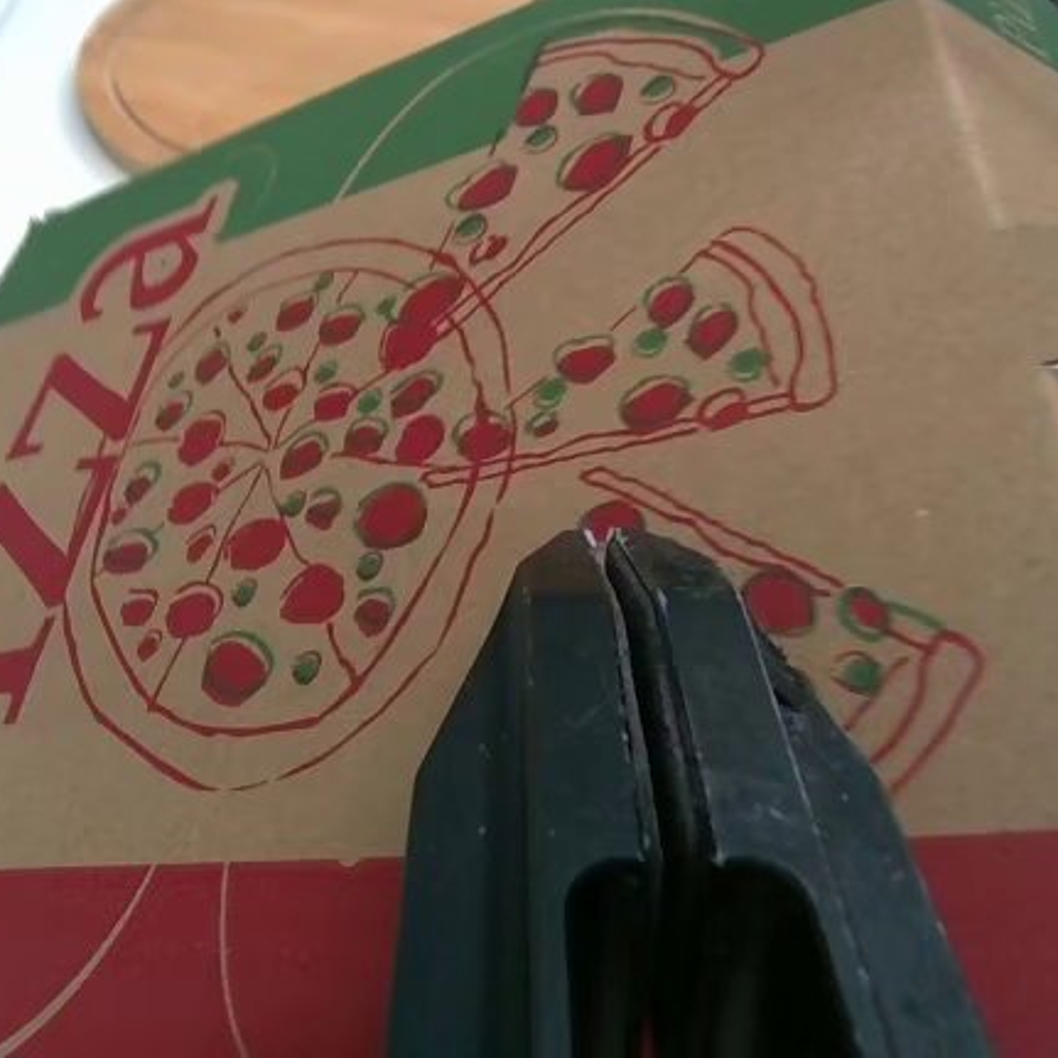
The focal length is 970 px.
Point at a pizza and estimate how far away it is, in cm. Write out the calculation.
Location: (273, 543)
Endpoints: (179, 779), (401, 241)
Span in the image = sqrt((401 - 179)^2 + (779 - 241)^2) = 582 px
Real span ≈ 8.6 cm
Depth = focal length * real span / span in the image = 970 * 8.6 / 582 = 14.3 cm
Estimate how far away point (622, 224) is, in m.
0.134
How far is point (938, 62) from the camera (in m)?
0.124
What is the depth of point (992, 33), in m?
0.139
